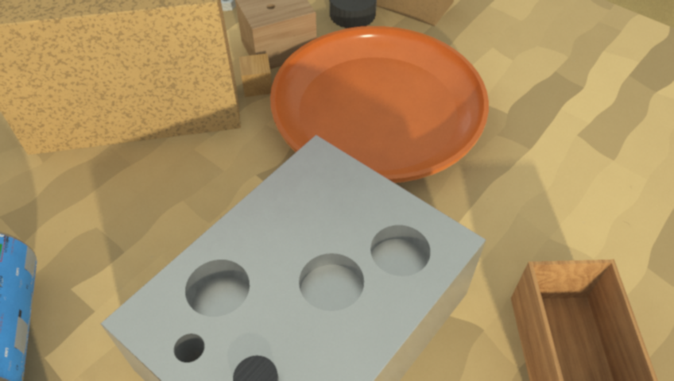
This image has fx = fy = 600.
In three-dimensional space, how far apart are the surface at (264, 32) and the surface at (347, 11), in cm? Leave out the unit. 10.8
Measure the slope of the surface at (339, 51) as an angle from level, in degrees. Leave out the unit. 28
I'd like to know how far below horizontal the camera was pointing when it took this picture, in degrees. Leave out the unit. 53
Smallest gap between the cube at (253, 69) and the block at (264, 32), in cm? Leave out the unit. 0.5
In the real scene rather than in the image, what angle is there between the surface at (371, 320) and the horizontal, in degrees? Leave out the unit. 0
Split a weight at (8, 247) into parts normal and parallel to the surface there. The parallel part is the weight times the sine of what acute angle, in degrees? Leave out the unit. 53
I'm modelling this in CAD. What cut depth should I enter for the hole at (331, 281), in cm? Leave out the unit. 1.5
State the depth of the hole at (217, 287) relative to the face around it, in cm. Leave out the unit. 2.2
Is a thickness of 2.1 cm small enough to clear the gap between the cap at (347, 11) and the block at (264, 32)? Yes.
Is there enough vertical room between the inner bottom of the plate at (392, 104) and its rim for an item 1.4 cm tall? Yes.
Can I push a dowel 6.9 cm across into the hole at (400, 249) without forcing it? No.
